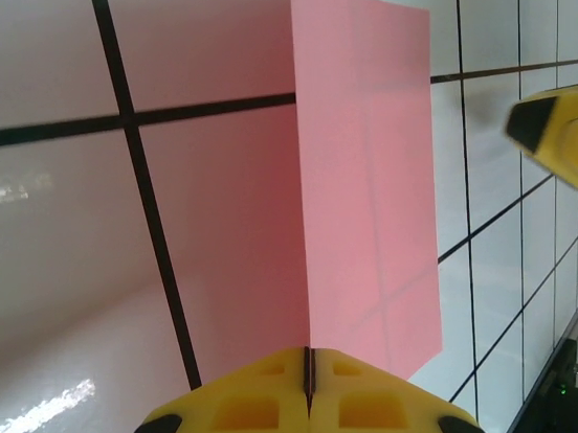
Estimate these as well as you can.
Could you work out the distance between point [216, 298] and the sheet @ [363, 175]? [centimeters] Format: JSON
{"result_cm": 8.6}
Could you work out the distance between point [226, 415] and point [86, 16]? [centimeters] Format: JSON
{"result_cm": 9.6}
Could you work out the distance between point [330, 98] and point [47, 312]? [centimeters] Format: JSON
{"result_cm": 11.8}
